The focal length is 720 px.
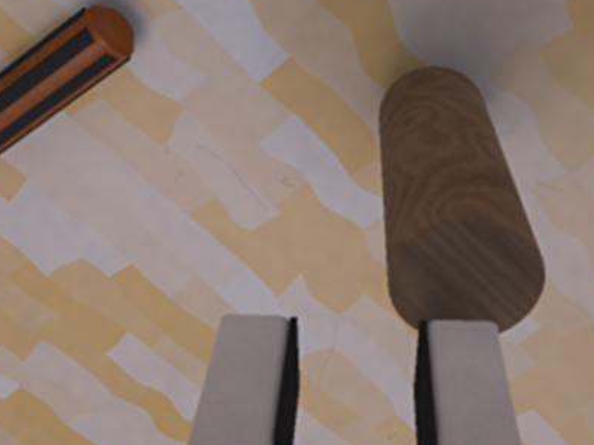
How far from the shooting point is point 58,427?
11.78 inches

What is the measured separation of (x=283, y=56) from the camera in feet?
0.679

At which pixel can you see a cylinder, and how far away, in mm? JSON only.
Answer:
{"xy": [451, 207], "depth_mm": 140}

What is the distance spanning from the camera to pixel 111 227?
0.244 m

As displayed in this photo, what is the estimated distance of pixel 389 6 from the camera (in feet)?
0.645

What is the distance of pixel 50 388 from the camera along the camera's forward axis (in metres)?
0.287

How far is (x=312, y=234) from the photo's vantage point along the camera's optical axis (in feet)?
0.786

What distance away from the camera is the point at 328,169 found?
0.741 ft

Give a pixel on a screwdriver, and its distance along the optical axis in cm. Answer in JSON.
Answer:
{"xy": [23, 96], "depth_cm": 20.2}

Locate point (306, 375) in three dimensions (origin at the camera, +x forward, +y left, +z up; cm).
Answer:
(27.5, -0.4, -5.8)

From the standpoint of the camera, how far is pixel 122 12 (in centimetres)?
20.4
